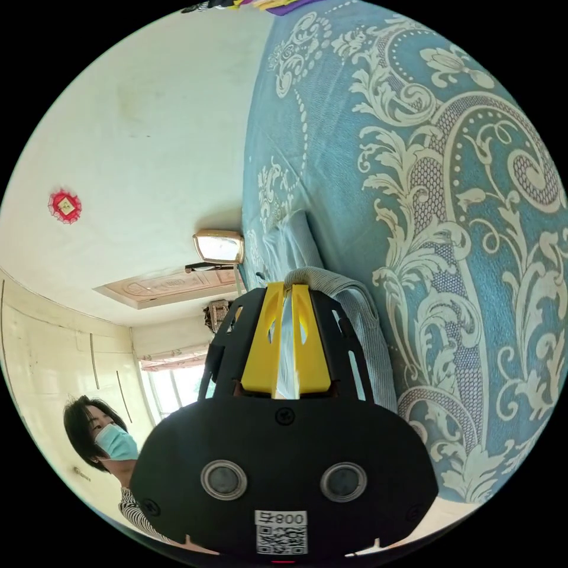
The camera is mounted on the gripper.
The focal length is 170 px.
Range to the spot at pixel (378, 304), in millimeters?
143 millimeters

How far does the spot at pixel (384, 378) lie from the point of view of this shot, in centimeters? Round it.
12 centimeters

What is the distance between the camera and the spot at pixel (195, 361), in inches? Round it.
119 inches

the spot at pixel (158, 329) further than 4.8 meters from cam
no

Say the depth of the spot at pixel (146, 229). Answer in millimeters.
863 millimeters

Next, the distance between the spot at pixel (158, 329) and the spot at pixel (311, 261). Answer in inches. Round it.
162 inches

